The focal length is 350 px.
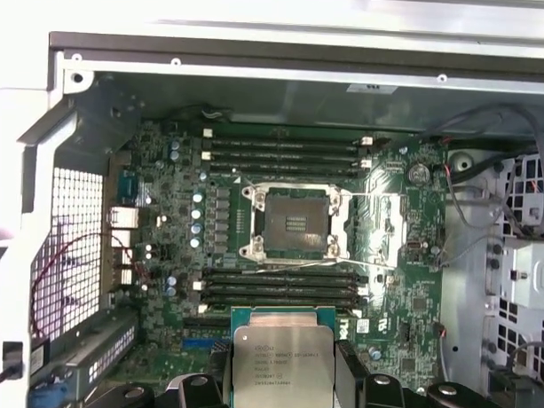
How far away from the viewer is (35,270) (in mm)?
202

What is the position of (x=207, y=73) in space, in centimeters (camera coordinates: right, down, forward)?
(-3.3, -6.6, 17.8)

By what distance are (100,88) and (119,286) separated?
18.0cm

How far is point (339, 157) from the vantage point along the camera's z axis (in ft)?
1.069

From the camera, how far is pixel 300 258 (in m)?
0.328

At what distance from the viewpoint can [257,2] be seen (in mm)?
346

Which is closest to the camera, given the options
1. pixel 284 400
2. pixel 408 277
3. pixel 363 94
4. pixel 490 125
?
pixel 284 400

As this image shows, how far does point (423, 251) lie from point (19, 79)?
0.334 meters

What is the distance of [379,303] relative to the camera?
1.090ft

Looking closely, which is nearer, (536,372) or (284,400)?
(284,400)

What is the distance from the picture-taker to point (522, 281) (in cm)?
25.2

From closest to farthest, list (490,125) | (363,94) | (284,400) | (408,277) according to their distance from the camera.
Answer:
(284,400) → (363,94) → (490,125) → (408,277)

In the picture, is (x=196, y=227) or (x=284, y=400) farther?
(x=196, y=227)

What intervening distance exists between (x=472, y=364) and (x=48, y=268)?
386 millimetres

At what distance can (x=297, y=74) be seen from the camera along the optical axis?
17.9 cm

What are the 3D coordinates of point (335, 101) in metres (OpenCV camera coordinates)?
(0.046, -0.075, 0.255)

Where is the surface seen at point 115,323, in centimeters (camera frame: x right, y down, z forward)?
(-13.1, 10.0, 29.1)

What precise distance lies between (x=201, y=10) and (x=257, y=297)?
0.933 feet

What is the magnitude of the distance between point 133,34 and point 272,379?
0.176 m

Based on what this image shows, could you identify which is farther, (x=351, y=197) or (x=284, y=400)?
(x=351, y=197)

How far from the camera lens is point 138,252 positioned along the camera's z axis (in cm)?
32.2

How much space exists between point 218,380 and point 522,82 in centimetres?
20.7

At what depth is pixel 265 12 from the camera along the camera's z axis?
1.137ft
